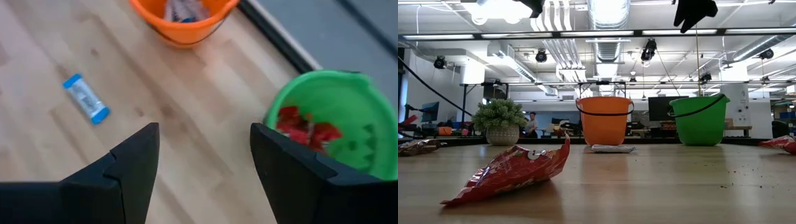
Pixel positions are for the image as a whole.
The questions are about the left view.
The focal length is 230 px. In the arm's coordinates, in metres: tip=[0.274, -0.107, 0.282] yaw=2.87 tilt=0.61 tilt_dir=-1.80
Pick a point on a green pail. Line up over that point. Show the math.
Green pail: pixel (336, 124)
Going straight down, the gripper lands at: (200, 150)
Gap right in the picture ≈ 0.210 m
Gap up in the picture ≈ 0.039 m
Picture right, in the arm's axes = (cos(yaw), sin(yaw)) = (cos(2.87), sin(2.87)) = (-0.963, 0.268)
Picture up, in the arm's axes = (-sin(yaw), cos(yaw)) = (-0.268, -0.963)
Move = gap right × picture right + gap up × picture up = 0.210 × (-0.963, 0.268) + 0.039 × (-0.268, -0.963) = (-0.213, 0.019) m
Target = tip + move = (0.274, -0.107) + (-0.213, 0.019) = (0.061, -0.088) m
Length of the move = √((-0.213)² + 0.019²) = 0.214 m
Lined up to begin with (within 0.02 m)? 0.214 ≥ 0.02, so no
